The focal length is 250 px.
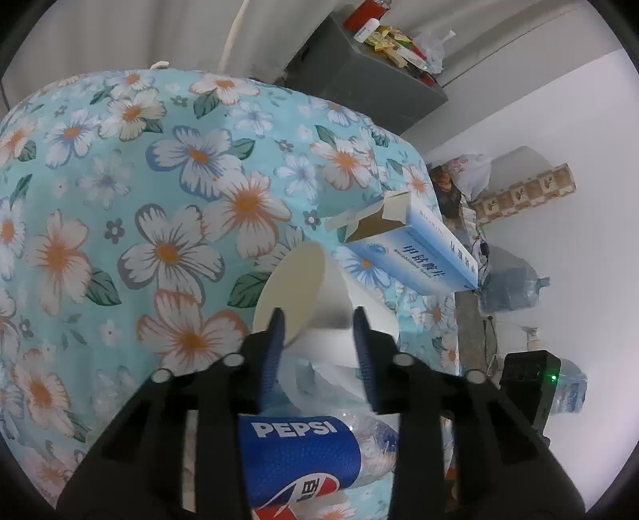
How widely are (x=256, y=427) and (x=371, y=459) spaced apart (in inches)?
6.09

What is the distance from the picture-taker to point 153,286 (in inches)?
5.19

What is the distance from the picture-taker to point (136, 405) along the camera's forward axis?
0.049m

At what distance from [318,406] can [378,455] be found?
0.326 feet

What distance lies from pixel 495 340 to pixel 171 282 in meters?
1.861

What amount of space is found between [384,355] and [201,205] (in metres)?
0.150

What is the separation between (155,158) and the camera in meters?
0.144

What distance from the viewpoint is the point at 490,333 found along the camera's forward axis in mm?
1297

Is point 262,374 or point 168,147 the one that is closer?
point 262,374

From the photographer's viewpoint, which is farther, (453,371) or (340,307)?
(453,371)

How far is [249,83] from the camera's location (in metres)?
0.207

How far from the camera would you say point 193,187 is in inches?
6.19

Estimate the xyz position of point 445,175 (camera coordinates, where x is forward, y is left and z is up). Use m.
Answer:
(1.125, -0.653, 0.420)

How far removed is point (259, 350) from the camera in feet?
0.273

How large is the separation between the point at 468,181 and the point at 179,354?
4.833 feet

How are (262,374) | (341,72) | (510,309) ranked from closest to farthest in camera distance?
(262,374) → (341,72) → (510,309)

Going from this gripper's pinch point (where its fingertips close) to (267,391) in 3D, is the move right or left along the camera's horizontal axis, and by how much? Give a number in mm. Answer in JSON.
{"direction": "left", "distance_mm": 17}

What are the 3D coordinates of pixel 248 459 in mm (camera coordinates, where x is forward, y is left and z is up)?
(78, 33, -91)

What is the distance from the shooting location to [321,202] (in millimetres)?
212

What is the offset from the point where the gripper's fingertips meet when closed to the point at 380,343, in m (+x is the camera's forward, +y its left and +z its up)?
(-0.041, -0.023, 0.001)

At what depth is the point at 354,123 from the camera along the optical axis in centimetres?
26.7

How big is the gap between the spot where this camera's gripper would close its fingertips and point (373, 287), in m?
0.101

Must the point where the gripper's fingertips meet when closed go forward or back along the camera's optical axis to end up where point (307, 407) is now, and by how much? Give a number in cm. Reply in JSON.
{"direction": "forward", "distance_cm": 3.2}

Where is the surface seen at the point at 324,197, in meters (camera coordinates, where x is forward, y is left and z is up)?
(0.214, -0.003, 0.052)

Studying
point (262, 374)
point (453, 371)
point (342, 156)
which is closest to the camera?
point (262, 374)

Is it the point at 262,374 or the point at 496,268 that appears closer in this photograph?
the point at 262,374

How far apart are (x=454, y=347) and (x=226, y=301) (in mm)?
297
